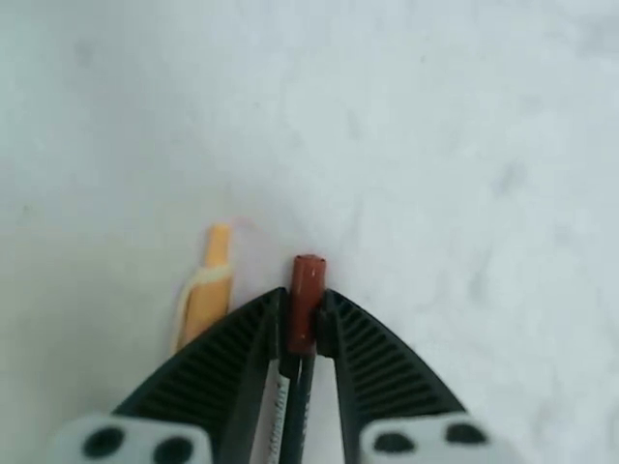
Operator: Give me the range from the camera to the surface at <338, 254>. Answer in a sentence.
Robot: The depth of the surface at <338, 254> is 141 millimeters.
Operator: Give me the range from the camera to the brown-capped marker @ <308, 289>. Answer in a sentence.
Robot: The depth of the brown-capped marker @ <308, 289> is 131 millimeters.
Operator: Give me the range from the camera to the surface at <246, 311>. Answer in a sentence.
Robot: The depth of the surface at <246, 311> is 118 millimeters.
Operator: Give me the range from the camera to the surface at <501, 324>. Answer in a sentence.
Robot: The depth of the surface at <501, 324> is 143 millimeters.
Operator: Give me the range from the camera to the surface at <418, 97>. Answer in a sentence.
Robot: The depth of the surface at <418, 97> is 133 millimeters.
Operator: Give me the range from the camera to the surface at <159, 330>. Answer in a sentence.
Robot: The depth of the surface at <159, 330> is 147 millimeters.
